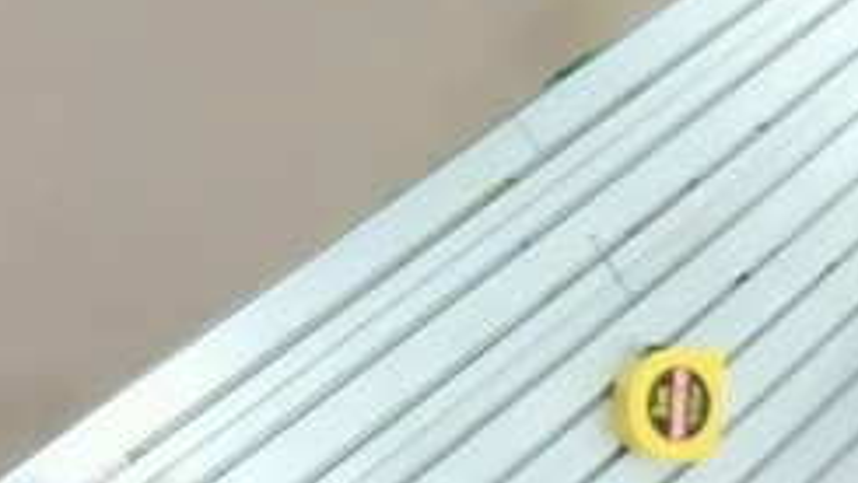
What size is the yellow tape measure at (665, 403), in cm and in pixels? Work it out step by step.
True size ≈ 5.8 cm
Edge pixels: (665, 348), (665, 460)
Size in the image = 460 - 348 = 112 px
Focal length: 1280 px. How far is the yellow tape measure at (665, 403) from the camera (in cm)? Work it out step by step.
Distance = focal length * true size / size in the image = 1280 * 5.8 / 112 = 66.3 cm
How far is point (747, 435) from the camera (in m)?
0.672
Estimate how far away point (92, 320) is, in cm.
45.4
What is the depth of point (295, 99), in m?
0.476
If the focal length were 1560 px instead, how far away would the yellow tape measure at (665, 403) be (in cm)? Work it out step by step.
Distance = focal length * true size / size in the image = 1560 * 5.8 / 112 = 80.8 cm
